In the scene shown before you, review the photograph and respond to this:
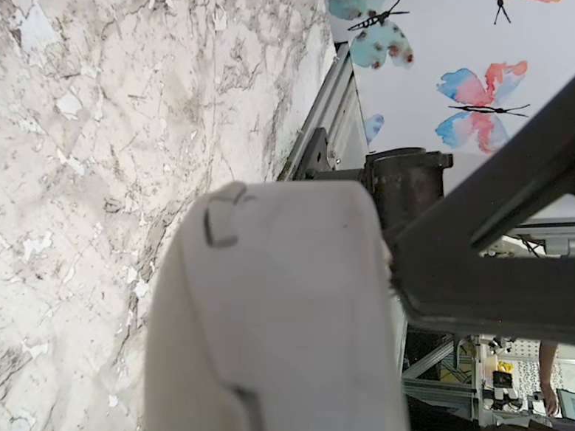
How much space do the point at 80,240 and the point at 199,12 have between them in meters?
0.20

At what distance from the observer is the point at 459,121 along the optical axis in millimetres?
778

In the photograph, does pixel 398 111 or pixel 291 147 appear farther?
pixel 398 111

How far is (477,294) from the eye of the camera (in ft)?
0.30

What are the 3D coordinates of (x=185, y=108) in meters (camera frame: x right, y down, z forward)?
(-0.072, -0.071, 0.340)

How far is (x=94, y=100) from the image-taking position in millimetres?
258

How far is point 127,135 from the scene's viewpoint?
0.929ft

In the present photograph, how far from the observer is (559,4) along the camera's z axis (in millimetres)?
643

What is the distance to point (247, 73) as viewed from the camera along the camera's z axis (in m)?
0.43

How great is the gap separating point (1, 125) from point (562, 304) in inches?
8.40

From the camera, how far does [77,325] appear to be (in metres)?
0.24

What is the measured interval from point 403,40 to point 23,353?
2.149ft

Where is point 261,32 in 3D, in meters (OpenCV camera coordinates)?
(-0.026, -0.164, 0.463)

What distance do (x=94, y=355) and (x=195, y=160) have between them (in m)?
0.15

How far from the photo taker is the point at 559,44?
2.206 feet

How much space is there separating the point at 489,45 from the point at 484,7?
0.05 metres

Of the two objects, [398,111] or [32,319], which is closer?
[32,319]

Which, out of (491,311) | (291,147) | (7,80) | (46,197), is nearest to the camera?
(491,311)

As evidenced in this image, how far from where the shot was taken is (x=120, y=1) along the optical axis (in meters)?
0.28

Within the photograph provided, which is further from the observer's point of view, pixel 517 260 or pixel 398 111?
pixel 398 111

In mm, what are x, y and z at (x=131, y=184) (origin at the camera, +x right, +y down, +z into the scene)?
(-93, -18, 286)

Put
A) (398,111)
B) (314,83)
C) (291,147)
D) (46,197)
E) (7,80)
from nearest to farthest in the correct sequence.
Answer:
1. (7,80)
2. (46,197)
3. (291,147)
4. (314,83)
5. (398,111)

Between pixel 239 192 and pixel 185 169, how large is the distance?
0.856 feet
